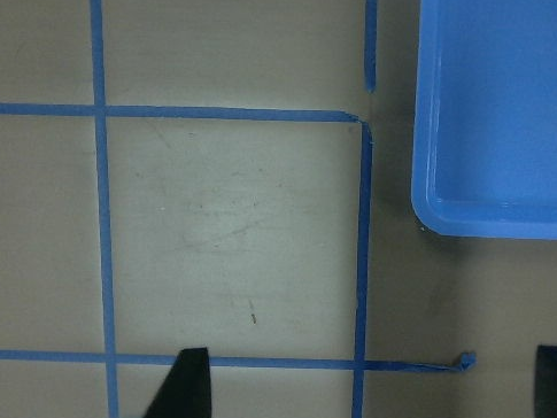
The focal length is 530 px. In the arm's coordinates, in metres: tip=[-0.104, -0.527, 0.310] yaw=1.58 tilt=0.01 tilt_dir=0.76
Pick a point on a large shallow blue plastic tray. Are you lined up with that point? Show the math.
Large shallow blue plastic tray: at (556, 118)
Spot straight below the gripper: (347, 181)
Error right in the image ≈ 0.187 m
Error up in the image ≈ 0.052 m
Image right, in the arm's axes = (cos(yaw), sin(yaw)) = (cos(1.58), sin(1.58)) = (-0.009, 1.000)
Image up, in the arm's axes = (-sin(yaw), cos(yaw)) = (-1.000, -0.009)
Move = error right · image right + error up · image up = 0.187 · (-0.009, 1.000) + 0.052 · (-1.000, -0.009) = (-0.054, 0.187) m
Goal = tip + move = (-0.104, -0.527) + (-0.054, 0.187) = (-0.158, -0.340) m
Length of the move = √((-0.054)² + 0.187²) = 0.195 m
Lined up (within 0.02 m)? 0.195 ≥ 0.02, so no
